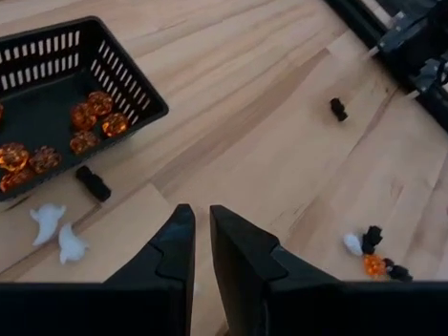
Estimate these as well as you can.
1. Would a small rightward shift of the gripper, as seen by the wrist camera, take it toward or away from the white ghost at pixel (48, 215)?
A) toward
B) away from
B) away from
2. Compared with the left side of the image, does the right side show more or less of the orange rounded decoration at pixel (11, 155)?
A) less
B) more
A) less
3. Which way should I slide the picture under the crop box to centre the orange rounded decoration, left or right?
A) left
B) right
B) right
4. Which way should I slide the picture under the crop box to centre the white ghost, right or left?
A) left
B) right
B) right
